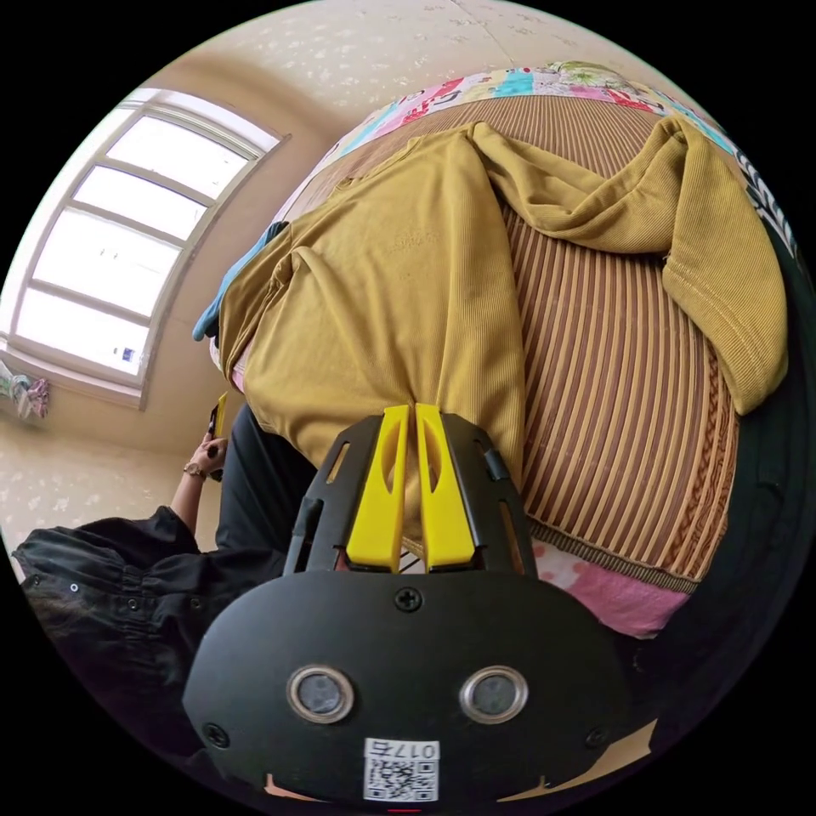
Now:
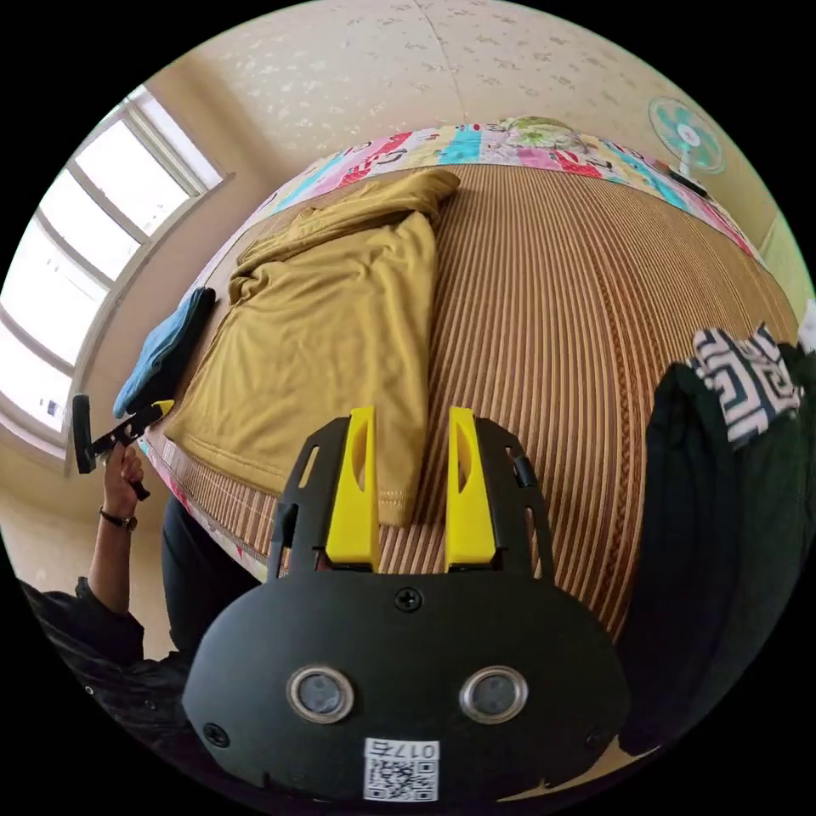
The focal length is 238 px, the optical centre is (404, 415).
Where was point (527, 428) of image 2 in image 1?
[601, 282]
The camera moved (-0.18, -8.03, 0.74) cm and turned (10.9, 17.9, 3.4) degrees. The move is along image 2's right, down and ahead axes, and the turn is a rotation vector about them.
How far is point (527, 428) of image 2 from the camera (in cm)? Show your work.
Same point in image 1: (601, 282)
Lens distortion: too large to triangulate
Depth by eye: about 15.8 cm
